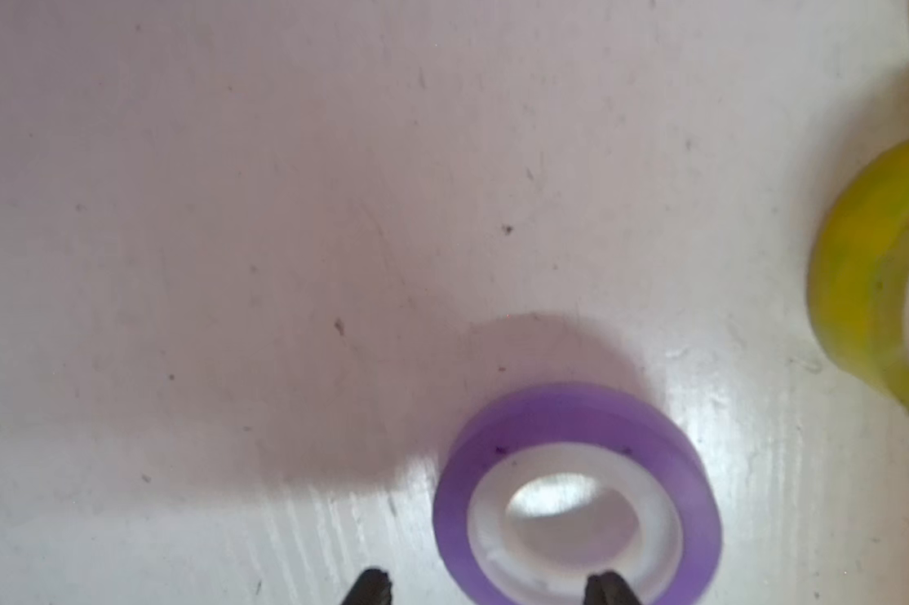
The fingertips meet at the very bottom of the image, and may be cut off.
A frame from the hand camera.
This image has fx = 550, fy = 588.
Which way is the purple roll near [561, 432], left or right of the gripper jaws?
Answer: right
